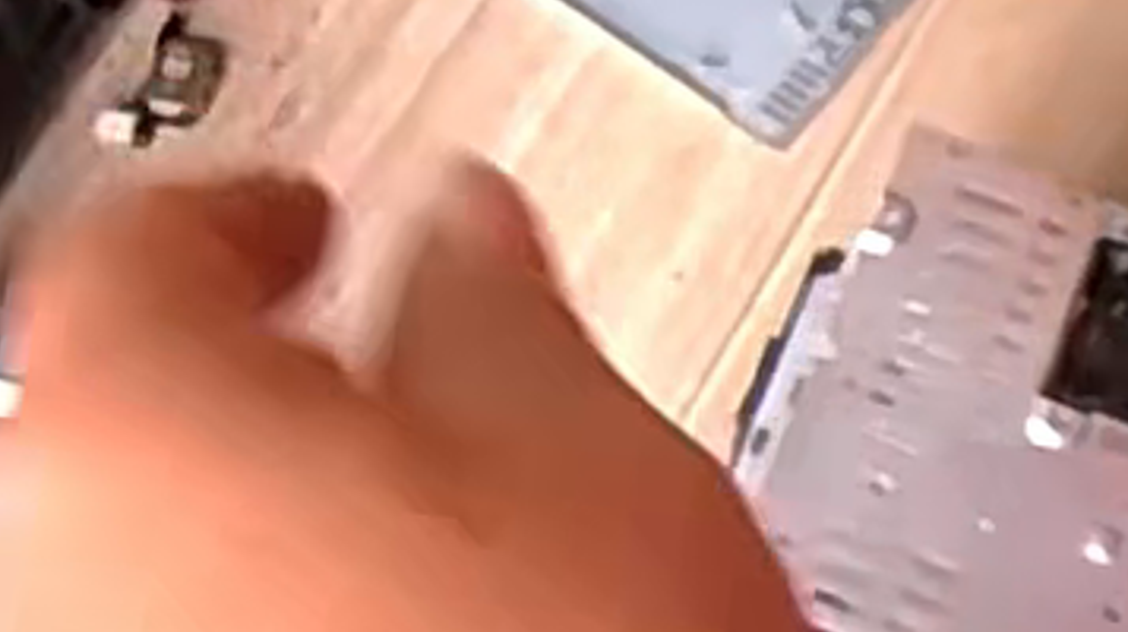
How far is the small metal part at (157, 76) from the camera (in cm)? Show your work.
Edges: (195, 21), (104, 148)
True span ≈ 5.5 cm
Apparent span = √((195 - 104)² + (148 - 21)²) = 156 px
Focal length ≈ 2110 px
Distance = focal length × true span / apparent span = 2110 × 5.5 / 156 = 74.4 cm
